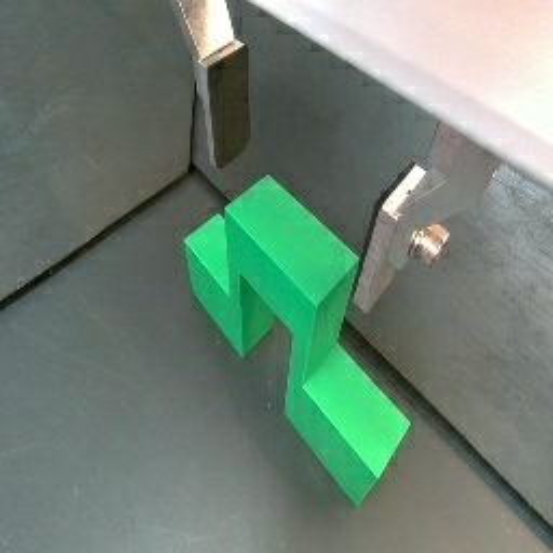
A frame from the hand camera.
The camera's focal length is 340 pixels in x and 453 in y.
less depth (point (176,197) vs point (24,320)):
point (24,320)
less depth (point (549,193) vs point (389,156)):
point (549,193)
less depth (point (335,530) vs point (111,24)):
point (335,530)
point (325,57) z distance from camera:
25.6 centimetres
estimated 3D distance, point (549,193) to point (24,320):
35.4 centimetres
